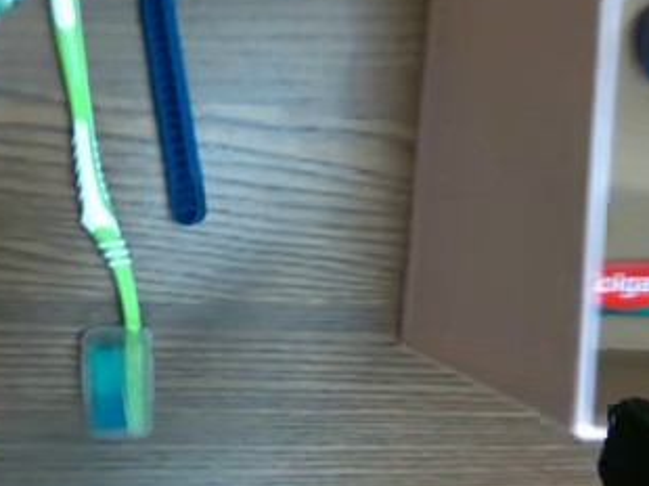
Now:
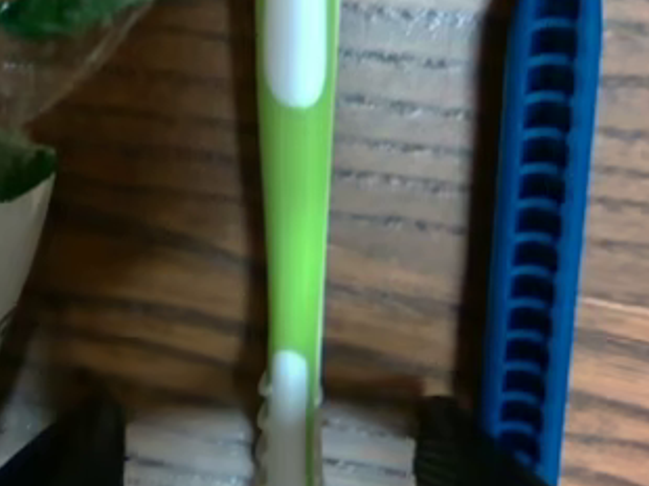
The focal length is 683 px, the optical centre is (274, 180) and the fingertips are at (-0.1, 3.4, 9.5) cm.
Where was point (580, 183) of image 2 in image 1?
[176, 49]
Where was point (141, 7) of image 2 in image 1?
[7, 8]
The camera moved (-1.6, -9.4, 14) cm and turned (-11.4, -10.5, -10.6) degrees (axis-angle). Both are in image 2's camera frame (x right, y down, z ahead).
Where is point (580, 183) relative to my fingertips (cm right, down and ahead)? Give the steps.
Match in image 1: (176, 49)
Lens distortion: small
With the camera's turn undone = (176, 49) rotated by (11.4, 10.5, 10.6) degrees = (340, -103)
Disparity in y = -103 − 183 = -286 px
Pixels from centre = -103 − 180 = -283 px
Depth = (focal length × move down − pixels from centre × move ahead) / disparity = (683 × (-9.4) − (-283) × 14) / (-286) = (-6420.2 − (-3962)) / (-286) = -2458.2 / (-286) = 8.6 cm
Right of the camera = (x − centre x) × depth / focal length = (580 − 274) × 8.6 / 683 = 3.9 cm
Down from the camera = (y − centre y) × depth / focal length = (183 − 180) × 8.6 / 683 = 0.0 cm
Offset = (right, down, depth) − fingertips = (3.9, 0.0, 8.6) − (-0.1, 3.4, 9.5) = (4.0, -3.4, -0.9) cm
If I closed now, would that point be between the fingertips? no
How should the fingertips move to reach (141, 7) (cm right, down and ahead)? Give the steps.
Match in image 1: (7, 8)
Lens distortion: small
With the camera's turn undone = (7, 8) rotated by (11.4, 10.5, 10.6) degrees = (177, -170)
Disparity in y = -170 − 7 = -177 px
Pixels from centre = -170 − 180 = -350 px
Depth = (focal length × move down − pixels from centre × move ahead) / disparity = (683 × (-9.4) − (-350) × 14) / (-177) = (-6420.2 − (-4900)) / (-177) = -1520.2 / (-177) = 8.6 cm
Right of the camera = (x − centre x) × depth / focal length = (141 − 274) × 8.6 / 683 = -1.7 cm
Down from the camera = (y − centre y) × depth / focal length = (7 − 180) × 8.6 / 683 = -2.2 cm
Offset = (right, down, depth) − fingertips = (-1.7, -2.2, 8.6) − (-0.1, 3.4, 9.5) = (-1.6, -5.6, -0.9) cm
If I closed now, would that point be between the fingertips? no
